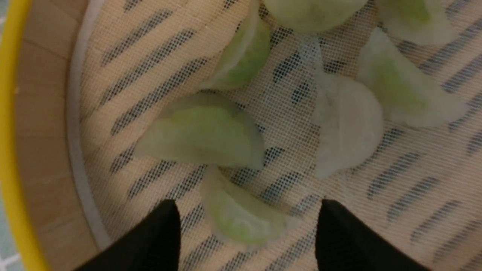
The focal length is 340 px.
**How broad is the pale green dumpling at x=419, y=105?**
Approx. 0.9 inches.

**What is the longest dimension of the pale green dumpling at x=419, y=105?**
Approx. 1.8 inches.

